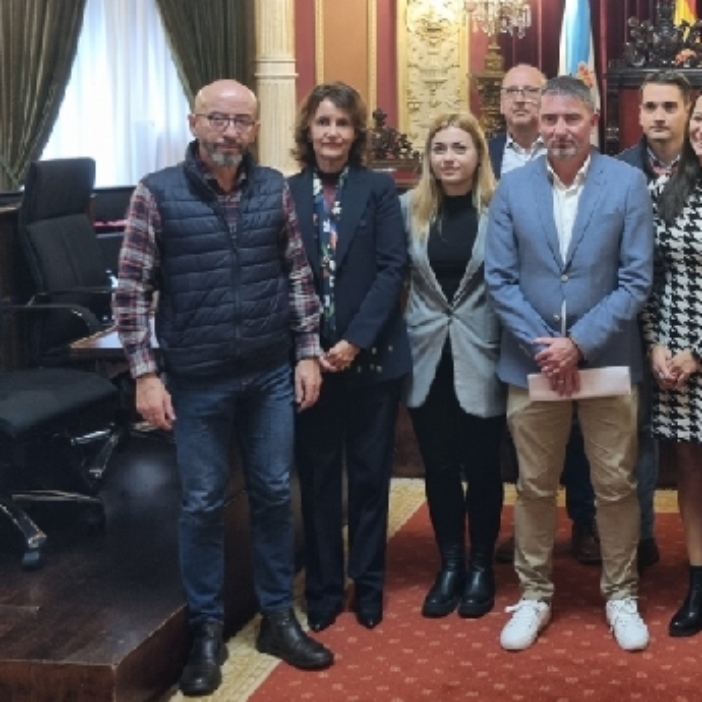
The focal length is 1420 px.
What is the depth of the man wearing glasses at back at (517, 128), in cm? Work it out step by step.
Opposite edges: (517, 64), (512, 170)
Physical span ≈ 30.9 cm
Span in the image = √((517 − 512)² + (170 − 64)²) = 106 px
Distance from the camera = focal length × physical span / span in the image = 1420 × 30.9 / 106 = 413.9 cm
